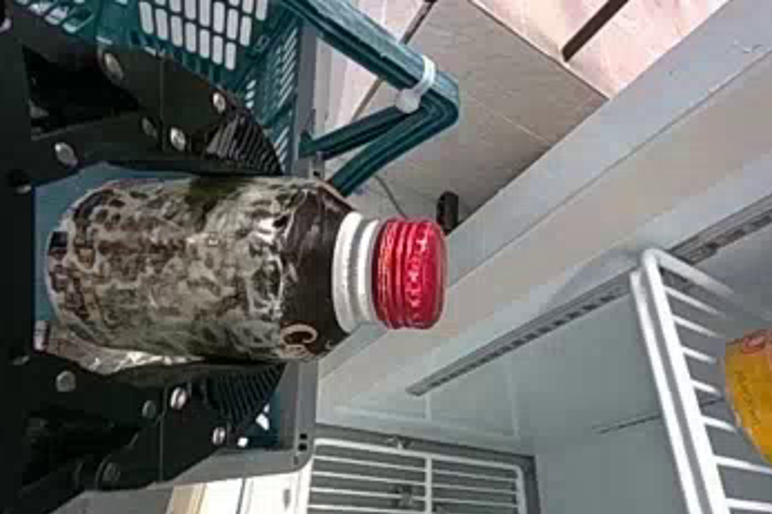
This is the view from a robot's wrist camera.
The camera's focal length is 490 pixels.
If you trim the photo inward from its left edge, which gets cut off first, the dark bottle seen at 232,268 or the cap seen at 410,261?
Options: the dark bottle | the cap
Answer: the dark bottle
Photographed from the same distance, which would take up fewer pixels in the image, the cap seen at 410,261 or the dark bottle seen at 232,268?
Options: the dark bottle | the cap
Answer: the cap
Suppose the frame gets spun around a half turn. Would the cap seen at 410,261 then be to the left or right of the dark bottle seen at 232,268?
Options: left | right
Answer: left
